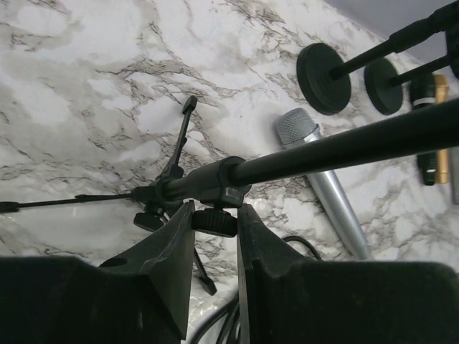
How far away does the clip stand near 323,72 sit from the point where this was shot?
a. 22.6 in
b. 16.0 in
b. 16.0 in
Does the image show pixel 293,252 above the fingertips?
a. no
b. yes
a. no
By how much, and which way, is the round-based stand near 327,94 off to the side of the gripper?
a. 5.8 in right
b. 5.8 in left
a. 5.8 in right
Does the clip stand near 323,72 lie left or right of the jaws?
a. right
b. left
a. right
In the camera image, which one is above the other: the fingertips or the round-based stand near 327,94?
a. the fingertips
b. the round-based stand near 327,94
b. the round-based stand near 327,94
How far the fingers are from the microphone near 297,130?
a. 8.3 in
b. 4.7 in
a. 8.3 in
